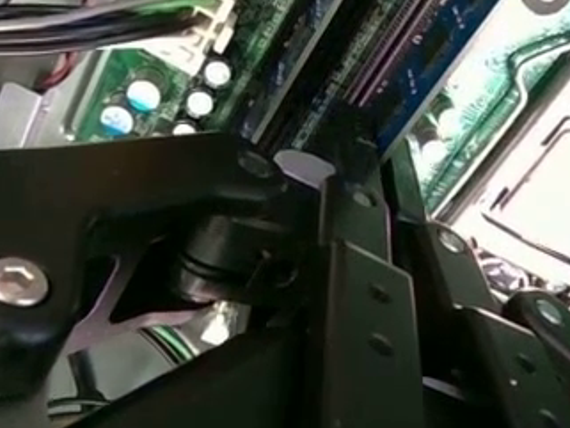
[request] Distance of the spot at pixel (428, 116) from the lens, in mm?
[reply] 171 millimeters.
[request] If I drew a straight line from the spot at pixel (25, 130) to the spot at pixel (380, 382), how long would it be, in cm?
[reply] 13.8 centimeters.
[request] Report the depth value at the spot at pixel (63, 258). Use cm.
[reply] 8.1 centimeters.
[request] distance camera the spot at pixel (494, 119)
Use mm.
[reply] 171 millimeters.
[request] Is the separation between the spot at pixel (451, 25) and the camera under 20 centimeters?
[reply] Yes.
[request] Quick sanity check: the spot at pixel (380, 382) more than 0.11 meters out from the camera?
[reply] No.
